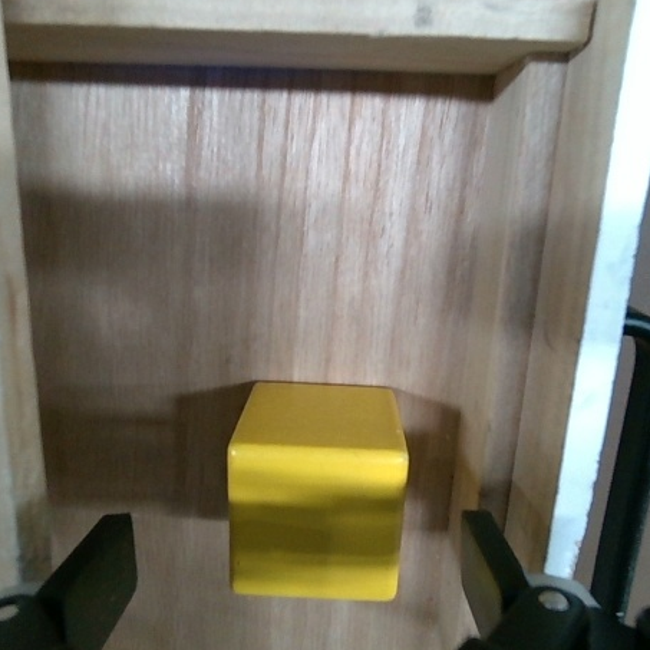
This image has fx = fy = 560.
the yellow block at (319, 490) from gripper fingertips:
2.8 cm
